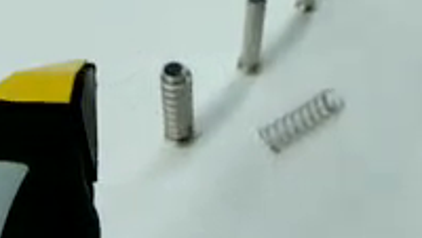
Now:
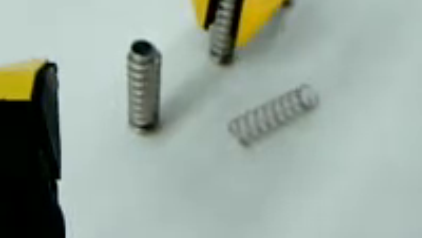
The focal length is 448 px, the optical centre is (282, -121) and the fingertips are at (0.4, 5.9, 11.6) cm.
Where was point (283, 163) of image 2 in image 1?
[311, 168]
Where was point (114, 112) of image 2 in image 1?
[150, 127]
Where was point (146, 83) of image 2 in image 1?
[179, 100]
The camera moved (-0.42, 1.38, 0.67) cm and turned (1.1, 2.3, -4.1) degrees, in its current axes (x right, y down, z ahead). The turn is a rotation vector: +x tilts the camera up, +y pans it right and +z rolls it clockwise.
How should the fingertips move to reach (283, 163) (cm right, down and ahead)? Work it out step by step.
Same point in image 1: (311, 168)
Lens distortion: too large to triangulate
Depth by eye ≈ 19.6 cm
Right of the camera ≈ 0.1 cm
Down from the camera ≈ 14.6 cm
Offset = (right, down, depth) - fingertips = (0.1, 14.6, 19.6) - (0.4, 5.9, 11.6) = (-0.3, 8.7, 8.0) cm
Would closing now pinch that exact spot? no
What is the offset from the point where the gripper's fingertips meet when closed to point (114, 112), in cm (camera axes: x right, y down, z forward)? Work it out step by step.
Same point in image 1: (150, 127)
Lens distortion: too large to triangulate
Depth by eye ≈ 20.1 cm
Right of the camera ≈ -8.8 cm
Down from the camera ≈ 12.3 cm
Offset = (right, down, depth) - fingertips = (-8.8, 12.3, 20.1) - (0.4, 5.9, 11.6) = (-9.2, 6.4, 8.5) cm
Would closing now pinch that exact spot? no
